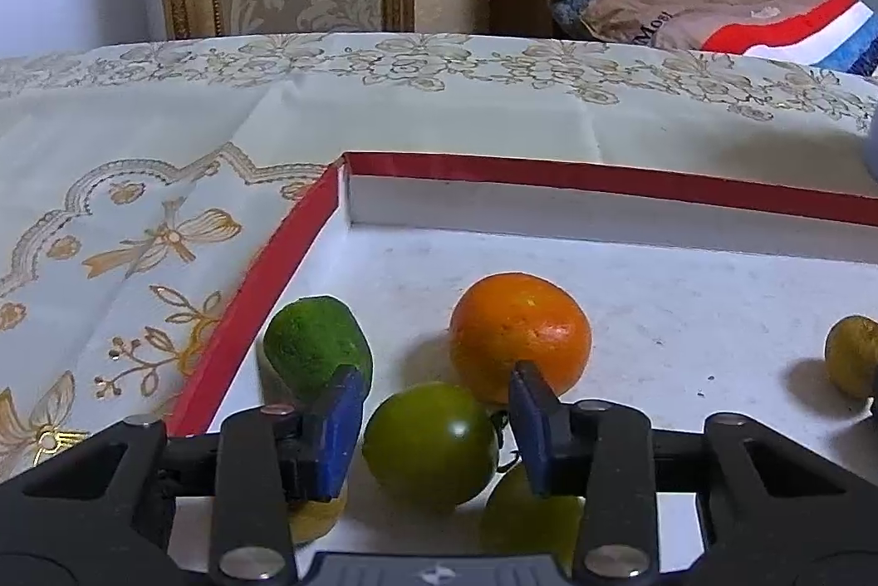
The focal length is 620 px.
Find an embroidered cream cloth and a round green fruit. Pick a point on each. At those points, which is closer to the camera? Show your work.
Embroidered cream cloth: at (10, 260), depth ~ 24.9 cm
Round green fruit: at (430, 440), depth ~ 14.4 cm
Comparison: 14.4 < 24.9
Answer: round green fruit
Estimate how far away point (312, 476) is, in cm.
9.3
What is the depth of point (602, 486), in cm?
7.7
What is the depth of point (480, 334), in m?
0.18
